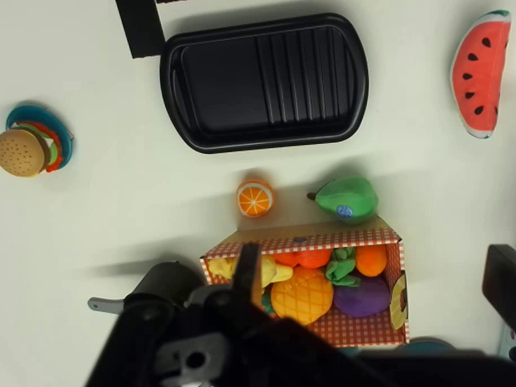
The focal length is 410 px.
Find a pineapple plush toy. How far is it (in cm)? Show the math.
Position in the image: (302, 293)
Edge pixels: (290, 279), (319, 317)
Size in the image = √((319 - 290)² + (317 - 279)²) = 48 px
Actual size ≈ 6.9 cm
Depth = focal length × actual size / size in the image = 410 × 6.9 / 48 = 58.9 cm
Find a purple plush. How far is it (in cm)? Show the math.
Position in the image: (360, 301)
Edge pixels: (361, 275), (361, 316)
Size in the image = 316 - 275 = 41 px
Actual size ≈ 6.0 cm
Depth = focal length × actual size / size in the image = 410 × 6.0 / 41 = 60.0 cm
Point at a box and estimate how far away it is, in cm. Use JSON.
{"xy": [345, 331], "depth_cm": 61.6}
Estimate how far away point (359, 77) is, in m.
0.499
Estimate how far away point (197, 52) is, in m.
0.520
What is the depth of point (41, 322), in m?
0.798
